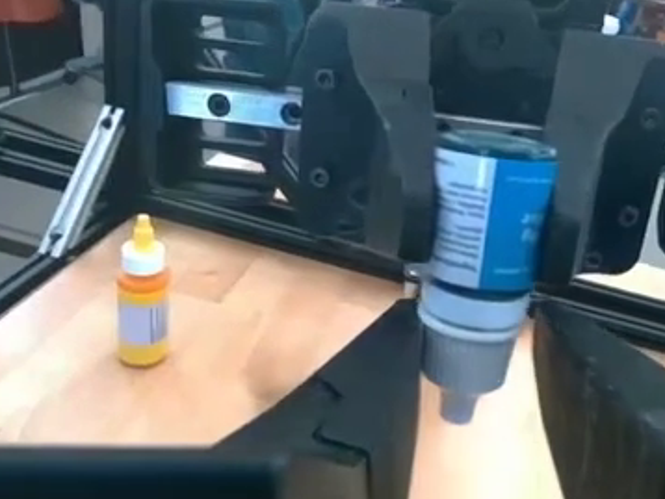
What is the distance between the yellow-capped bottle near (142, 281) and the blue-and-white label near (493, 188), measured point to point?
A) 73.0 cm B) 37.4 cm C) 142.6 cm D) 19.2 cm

B)

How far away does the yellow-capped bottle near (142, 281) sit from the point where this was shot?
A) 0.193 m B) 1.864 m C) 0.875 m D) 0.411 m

D)

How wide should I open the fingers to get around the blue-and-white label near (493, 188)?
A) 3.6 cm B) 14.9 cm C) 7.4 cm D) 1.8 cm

D)

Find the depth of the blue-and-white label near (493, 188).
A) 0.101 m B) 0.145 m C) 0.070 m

A)

